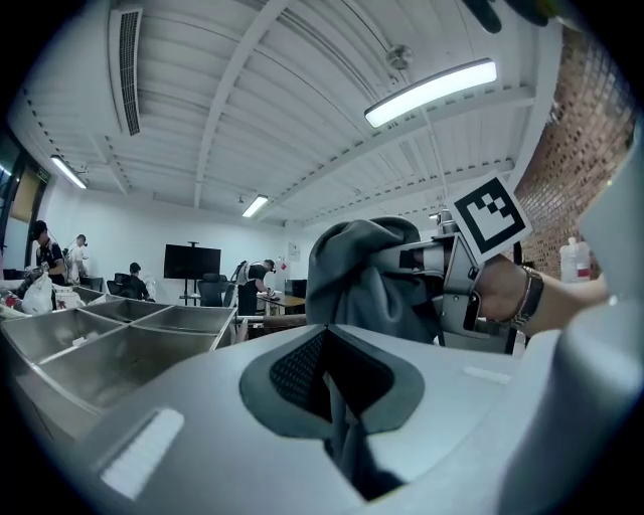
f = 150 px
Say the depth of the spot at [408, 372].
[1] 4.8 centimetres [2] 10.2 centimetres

1

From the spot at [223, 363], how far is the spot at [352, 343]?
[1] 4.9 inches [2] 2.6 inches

2

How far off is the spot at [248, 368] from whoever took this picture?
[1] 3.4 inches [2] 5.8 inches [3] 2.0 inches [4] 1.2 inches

3

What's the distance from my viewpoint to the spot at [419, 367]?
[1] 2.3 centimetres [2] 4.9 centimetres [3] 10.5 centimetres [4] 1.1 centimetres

2

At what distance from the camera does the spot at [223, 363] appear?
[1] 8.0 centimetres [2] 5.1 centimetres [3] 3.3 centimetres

2

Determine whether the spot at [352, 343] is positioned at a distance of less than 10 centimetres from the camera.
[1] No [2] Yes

2

